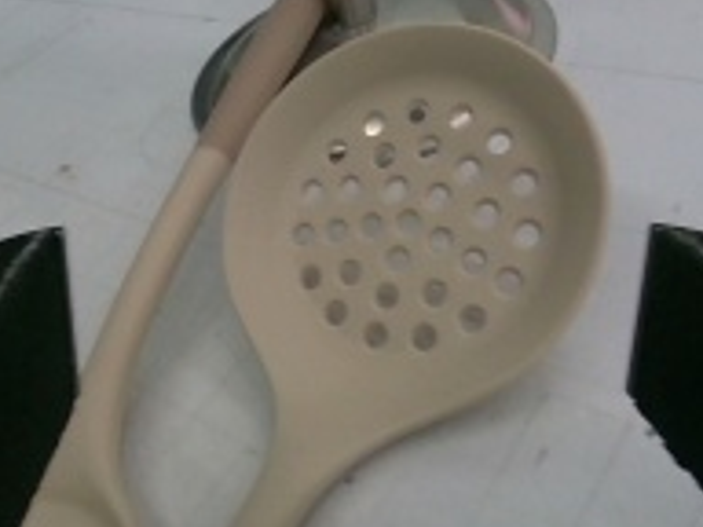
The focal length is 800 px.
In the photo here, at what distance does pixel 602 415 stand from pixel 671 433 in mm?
96

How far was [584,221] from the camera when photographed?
18.5 cm

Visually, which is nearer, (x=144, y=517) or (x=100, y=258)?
(x=144, y=517)

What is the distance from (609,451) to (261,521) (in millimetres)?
78

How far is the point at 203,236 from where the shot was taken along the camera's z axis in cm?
26.8

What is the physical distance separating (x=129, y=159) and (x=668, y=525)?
0.230 meters

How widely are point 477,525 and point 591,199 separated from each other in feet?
0.251

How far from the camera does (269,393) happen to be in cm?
21.5

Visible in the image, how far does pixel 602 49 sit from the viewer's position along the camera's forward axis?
11.49 inches

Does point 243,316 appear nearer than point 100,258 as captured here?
Yes

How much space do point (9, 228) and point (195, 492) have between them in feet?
0.509

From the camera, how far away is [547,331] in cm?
18.2

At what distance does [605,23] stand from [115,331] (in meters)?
0.211

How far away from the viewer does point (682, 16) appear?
0.295 metres

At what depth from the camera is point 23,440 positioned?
0.260ft

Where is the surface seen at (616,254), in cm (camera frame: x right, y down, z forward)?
(7.1, -0.3, 22.3)

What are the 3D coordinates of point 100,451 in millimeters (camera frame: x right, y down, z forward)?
(-66, 49, 204)

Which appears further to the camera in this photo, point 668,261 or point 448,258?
point 448,258

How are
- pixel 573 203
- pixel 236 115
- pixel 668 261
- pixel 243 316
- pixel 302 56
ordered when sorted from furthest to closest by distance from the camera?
1. pixel 302 56
2. pixel 236 115
3. pixel 243 316
4. pixel 573 203
5. pixel 668 261

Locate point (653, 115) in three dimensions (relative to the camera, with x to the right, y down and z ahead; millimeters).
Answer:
(95, -47, 261)

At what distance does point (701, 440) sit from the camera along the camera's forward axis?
0.093 metres

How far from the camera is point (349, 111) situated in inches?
8.84

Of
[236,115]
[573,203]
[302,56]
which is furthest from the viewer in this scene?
[302,56]
